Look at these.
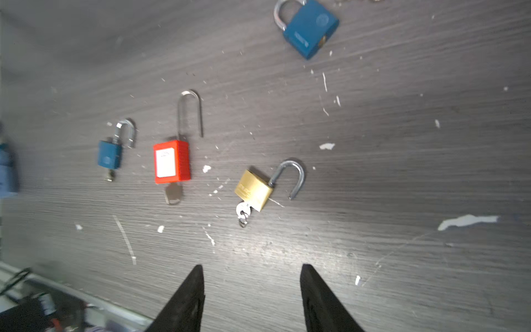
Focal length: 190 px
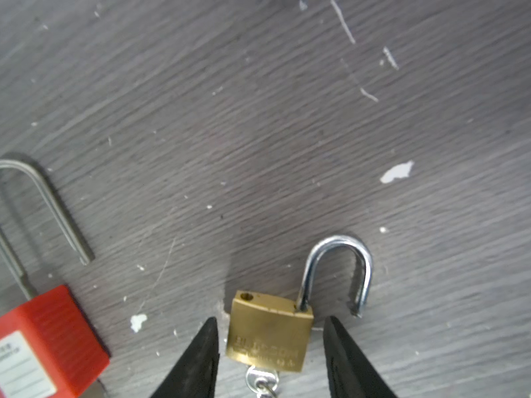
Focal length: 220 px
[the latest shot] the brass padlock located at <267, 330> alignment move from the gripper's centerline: 0.1 centimetres left; 0.1 centimetres down
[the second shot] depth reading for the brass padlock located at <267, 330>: 9.5 centimetres
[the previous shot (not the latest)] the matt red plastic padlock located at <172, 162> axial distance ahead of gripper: 13.7 centimetres
